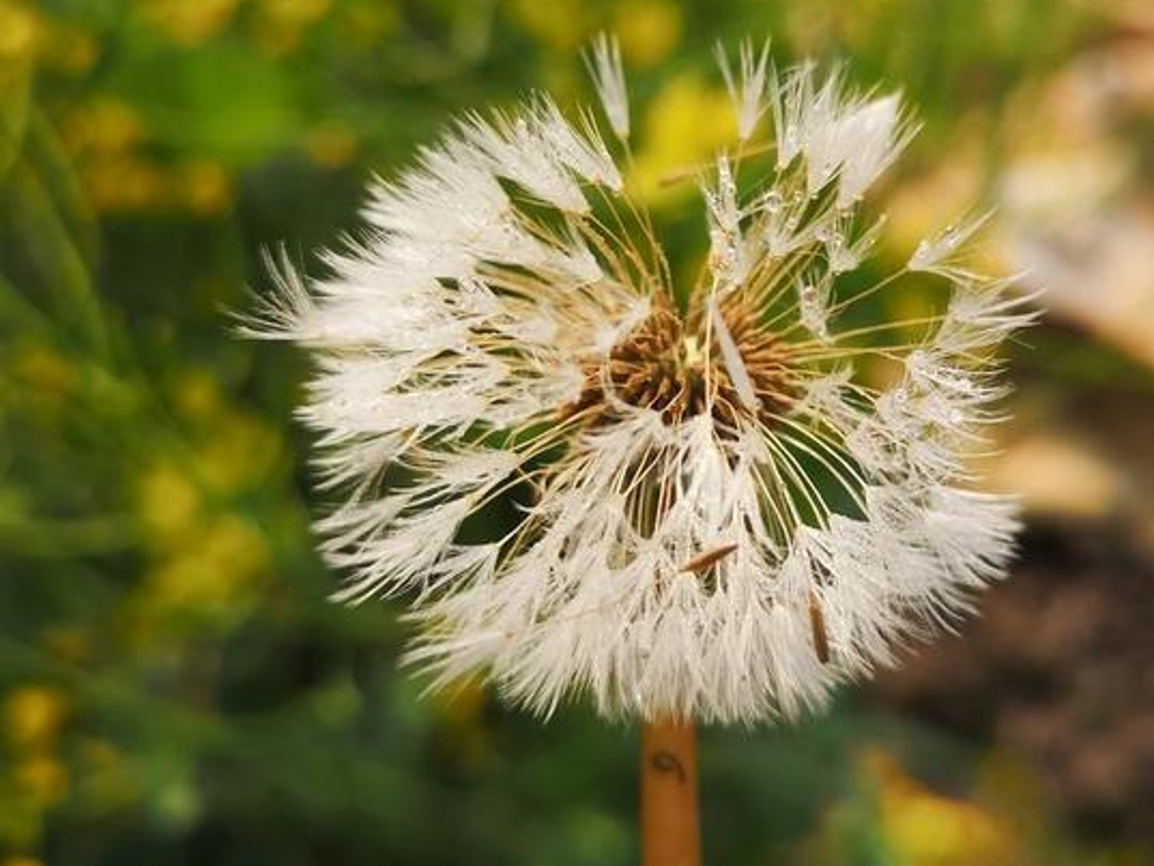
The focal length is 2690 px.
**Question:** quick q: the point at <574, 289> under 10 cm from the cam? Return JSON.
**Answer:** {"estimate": false}

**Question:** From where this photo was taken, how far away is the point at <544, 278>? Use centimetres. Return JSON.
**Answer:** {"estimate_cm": 15.8}

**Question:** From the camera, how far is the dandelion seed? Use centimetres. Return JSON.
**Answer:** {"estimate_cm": 14.9}

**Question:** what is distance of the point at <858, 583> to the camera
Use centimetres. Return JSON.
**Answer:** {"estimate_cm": 14.4}

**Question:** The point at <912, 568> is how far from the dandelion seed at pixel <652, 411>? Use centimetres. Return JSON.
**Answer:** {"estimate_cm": 1.7}

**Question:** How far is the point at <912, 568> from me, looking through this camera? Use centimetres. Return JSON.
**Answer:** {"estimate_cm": 14.3}

